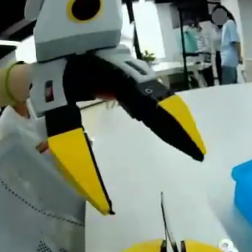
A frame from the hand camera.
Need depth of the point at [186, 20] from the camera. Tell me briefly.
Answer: 1.538 m or so.
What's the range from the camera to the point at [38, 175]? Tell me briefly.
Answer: 0.234 m, roughly.
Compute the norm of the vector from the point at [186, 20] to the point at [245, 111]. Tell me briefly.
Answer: I'd say 1.575 m.
